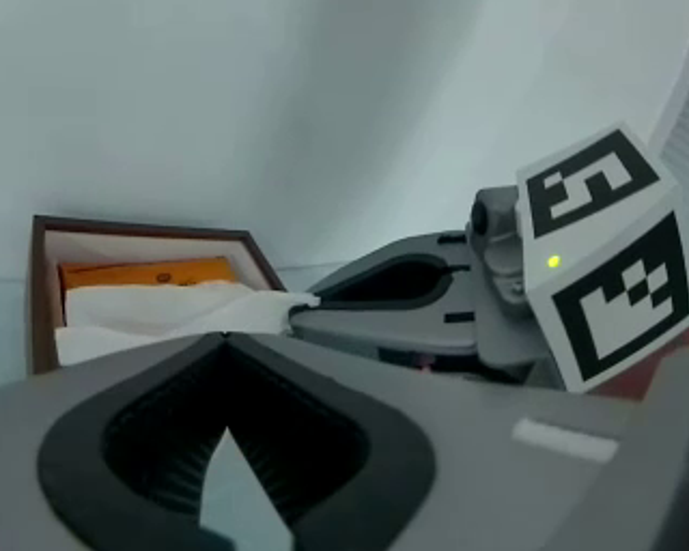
**Question:** If I drew a straight line from the box @ (46,280) to pixel (78,267), how long would it be (centimetres)? Digits only.
**Answer:** 3.9

**Question:** Quick check: how far is pixel (405,72) from pixel (278,313) (centimetres)? Digits only.
**Answer:** 30.5

**Question:** Which is closest to the camera between pixel (278,313) and pixel (405,72)?
**Answer:** pixel (278,313)

**Question:** depth from camera for the box @ (46,280)
In centimetres, please. Digits only.
**Answer:** 14.2

**Question:** Could you figure out which of pixel (188,369) and pixel (149,31) is farther away?
**Answer:** pixel (149,31)

